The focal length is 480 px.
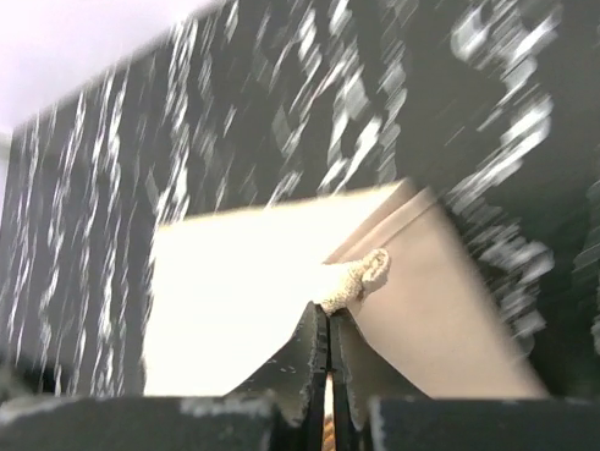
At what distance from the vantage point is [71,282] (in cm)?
60.7

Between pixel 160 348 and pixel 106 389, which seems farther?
pixel 106 389

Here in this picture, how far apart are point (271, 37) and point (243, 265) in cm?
19.5

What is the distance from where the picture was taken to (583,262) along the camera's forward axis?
220mm

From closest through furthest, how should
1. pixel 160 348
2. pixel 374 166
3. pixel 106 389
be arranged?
pixel 374 166
pixel 160 348
pixel 106 389

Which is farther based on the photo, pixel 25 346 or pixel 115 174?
pixel 25 346

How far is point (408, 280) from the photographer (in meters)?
0.273

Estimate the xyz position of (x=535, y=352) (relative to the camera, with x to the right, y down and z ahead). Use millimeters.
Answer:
(118, 63, 227)

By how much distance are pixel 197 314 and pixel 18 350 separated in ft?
1.393

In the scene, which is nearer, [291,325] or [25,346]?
[291,325]

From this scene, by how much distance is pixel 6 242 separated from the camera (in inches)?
31.35

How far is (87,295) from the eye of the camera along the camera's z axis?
0.573 m

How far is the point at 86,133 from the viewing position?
64.7cm

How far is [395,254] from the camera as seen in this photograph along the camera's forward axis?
0.930 feet

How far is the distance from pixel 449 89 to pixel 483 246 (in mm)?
99

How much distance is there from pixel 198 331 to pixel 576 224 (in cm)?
30.3

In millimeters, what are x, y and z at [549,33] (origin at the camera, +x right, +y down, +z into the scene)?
(134, -103, 252)

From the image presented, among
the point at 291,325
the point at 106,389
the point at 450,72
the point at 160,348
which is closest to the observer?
the point at 450,72

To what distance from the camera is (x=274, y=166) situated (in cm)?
38.5

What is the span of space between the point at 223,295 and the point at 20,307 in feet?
1.540

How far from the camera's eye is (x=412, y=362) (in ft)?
0.846

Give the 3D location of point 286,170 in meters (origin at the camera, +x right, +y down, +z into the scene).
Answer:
(-0.010, -0.042, 0.374)

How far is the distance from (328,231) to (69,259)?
0.428 metres
